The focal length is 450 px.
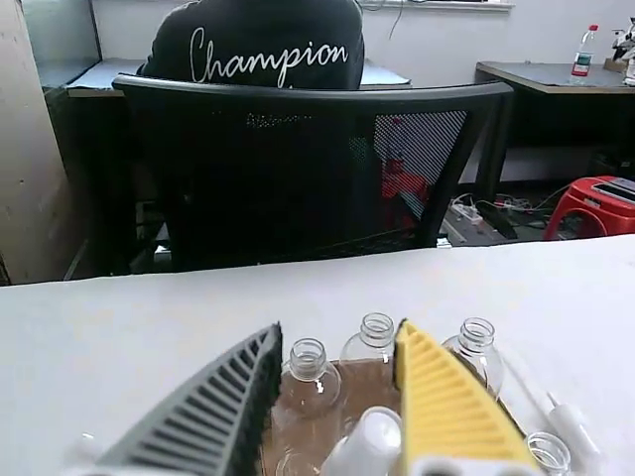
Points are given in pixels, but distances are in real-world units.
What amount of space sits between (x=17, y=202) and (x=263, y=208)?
0.775 meters

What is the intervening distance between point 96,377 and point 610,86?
1.948 metres

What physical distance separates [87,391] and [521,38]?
7.449 feet

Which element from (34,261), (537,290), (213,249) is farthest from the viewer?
(34,261)

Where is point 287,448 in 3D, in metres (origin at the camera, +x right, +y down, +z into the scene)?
(-0.019, 0.126, 0.269)

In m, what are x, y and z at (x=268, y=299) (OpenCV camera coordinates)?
(-0.055, 0.066, 0.483)

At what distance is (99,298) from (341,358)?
31.9 cm

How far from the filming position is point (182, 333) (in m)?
0.436

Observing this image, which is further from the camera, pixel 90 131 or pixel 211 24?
pixel 90 131

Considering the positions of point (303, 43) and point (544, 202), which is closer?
point (303, 43)

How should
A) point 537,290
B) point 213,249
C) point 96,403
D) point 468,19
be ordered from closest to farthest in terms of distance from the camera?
1. point 96,403
2. point 537,290
3. point 213,249
4. point 468,19

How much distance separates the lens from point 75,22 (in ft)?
5.128

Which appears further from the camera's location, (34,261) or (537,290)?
(34,261)

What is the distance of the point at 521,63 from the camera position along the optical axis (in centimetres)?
207.3

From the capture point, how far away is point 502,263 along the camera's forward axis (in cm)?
55.1

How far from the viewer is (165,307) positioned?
0.471 m

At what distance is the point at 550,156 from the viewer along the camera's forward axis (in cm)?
228.9

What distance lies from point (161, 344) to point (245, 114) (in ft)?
0.921

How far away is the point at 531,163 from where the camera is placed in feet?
7.569

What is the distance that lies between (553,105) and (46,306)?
2.204m

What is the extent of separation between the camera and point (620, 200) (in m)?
1.429

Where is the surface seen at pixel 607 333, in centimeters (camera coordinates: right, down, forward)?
(27.9, 9.2, 43.3)

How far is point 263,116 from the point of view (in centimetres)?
54.1
